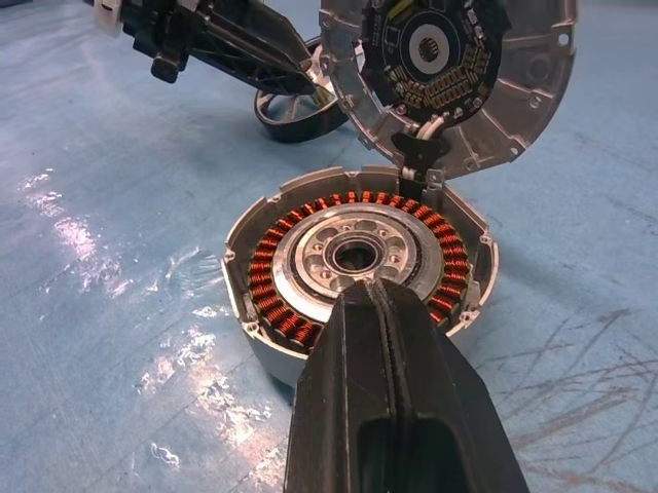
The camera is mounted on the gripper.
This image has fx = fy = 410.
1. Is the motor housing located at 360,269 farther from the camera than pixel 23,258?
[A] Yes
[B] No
B
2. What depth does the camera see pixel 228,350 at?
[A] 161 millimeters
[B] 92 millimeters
A
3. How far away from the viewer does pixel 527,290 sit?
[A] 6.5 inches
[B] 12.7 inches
A
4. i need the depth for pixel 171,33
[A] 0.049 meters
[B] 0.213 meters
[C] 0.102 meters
B
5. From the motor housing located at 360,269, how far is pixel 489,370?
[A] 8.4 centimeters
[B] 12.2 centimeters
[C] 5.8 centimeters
C
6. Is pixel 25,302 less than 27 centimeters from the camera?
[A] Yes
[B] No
A
